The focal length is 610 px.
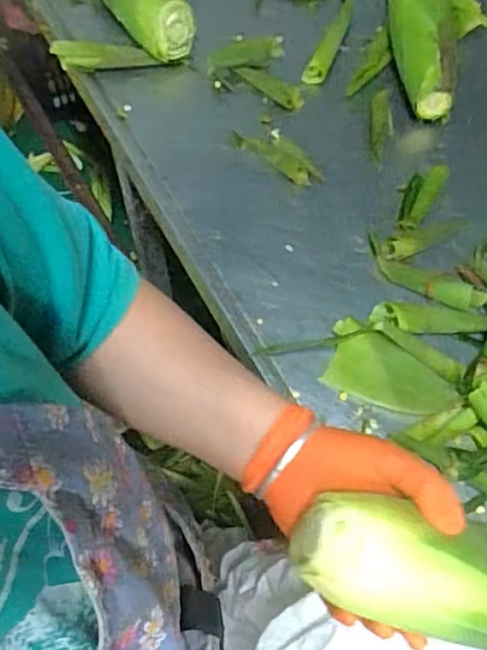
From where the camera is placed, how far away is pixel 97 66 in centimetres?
80.6

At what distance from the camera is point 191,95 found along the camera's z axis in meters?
0.79

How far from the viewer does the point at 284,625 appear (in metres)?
0.52

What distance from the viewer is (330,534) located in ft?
1.07

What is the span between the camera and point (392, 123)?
79.6 cm

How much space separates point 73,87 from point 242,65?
21.6cm

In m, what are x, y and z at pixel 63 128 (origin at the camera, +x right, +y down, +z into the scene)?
(-0.237, -0.253, 0.853)

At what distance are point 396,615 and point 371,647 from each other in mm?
208

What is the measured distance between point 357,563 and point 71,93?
70.7 centimetres

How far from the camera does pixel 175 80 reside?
0.79 metres

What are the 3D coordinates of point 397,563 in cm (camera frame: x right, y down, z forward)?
(8.5, 13.2, 32.0)

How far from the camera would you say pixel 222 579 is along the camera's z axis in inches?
29.93

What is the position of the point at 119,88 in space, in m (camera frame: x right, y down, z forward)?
(-0.154, -0.289, 0.813)

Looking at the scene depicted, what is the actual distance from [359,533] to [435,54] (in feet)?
2.01

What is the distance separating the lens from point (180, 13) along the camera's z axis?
2.496 ft

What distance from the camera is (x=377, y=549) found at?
0.32m

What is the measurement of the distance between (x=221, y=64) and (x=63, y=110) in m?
0.22

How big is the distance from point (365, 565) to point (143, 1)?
71.7 centimetres
